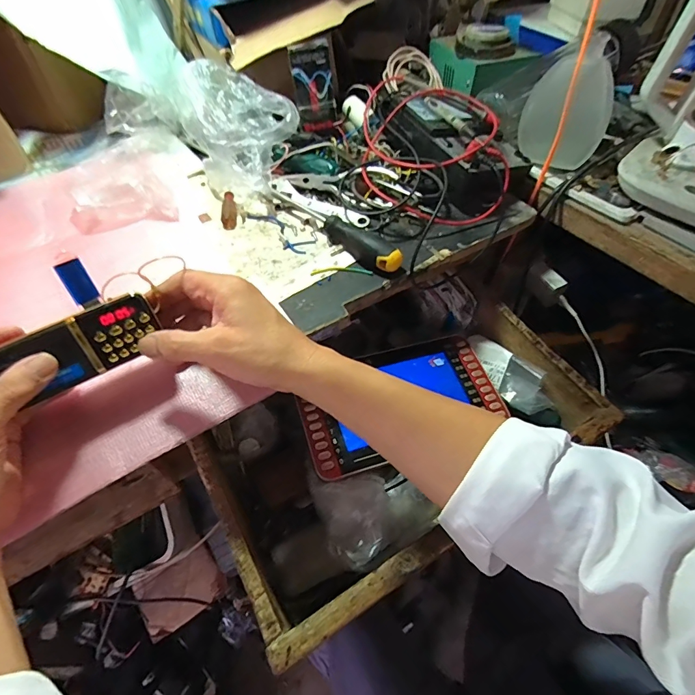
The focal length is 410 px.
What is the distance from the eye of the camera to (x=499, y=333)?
509 millimetres

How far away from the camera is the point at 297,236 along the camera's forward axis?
0.46 meters

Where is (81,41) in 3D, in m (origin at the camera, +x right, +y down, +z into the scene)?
(-0.316, -0.364, 0.487)

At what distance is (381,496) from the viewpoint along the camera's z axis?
0.37 m

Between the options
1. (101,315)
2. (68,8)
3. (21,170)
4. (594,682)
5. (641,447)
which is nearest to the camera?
(101,315)

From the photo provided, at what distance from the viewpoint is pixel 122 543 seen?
728mm

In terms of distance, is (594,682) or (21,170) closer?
(594,682)

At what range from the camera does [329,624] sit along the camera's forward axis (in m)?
0.32

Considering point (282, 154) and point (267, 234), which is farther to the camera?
point (282, 154)

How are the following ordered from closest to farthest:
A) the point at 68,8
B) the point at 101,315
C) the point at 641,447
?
the point at 101,315 → the point at 68,8 → the point at 641,447

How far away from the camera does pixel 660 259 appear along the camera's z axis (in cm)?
42.8

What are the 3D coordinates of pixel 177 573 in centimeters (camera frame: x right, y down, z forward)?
(-34.3, 45.5, 82.3)

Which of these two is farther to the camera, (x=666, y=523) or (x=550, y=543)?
(x=550, y=543)

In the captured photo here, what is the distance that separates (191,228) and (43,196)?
0.632ft

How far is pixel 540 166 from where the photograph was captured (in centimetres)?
50.8

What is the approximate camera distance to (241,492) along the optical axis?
0.45m

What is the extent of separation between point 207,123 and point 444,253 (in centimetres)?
32.7

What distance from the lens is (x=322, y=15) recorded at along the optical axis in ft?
1.73

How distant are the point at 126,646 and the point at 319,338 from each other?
33.01 inches

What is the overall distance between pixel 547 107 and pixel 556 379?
0.32 m

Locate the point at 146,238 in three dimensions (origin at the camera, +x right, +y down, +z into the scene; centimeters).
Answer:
(-22.5, -12.2, 45.6)

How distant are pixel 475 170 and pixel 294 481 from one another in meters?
0.39

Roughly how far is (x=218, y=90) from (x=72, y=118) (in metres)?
0.24
